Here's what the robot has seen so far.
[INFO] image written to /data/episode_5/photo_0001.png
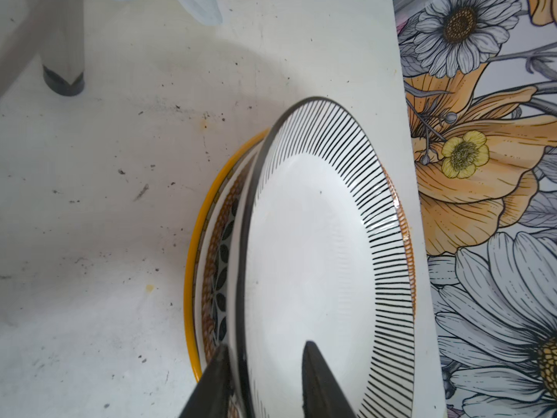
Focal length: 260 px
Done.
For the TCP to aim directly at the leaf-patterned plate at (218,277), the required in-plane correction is 19 mm left and 18 mm up.
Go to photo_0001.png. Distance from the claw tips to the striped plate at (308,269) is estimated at 100 mm.
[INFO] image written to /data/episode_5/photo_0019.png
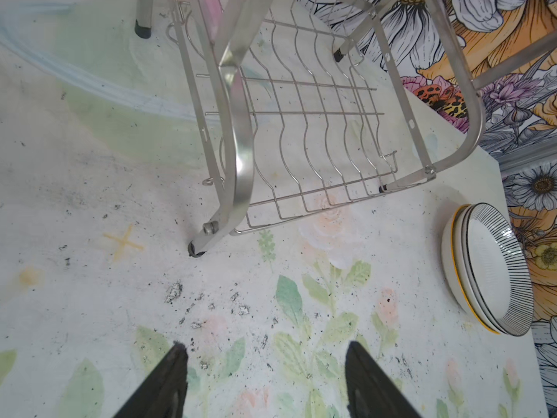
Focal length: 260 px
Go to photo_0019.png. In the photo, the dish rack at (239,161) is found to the left of the gripper.
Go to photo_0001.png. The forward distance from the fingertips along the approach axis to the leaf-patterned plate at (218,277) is 23 mm.
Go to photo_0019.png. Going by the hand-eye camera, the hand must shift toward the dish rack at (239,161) up.
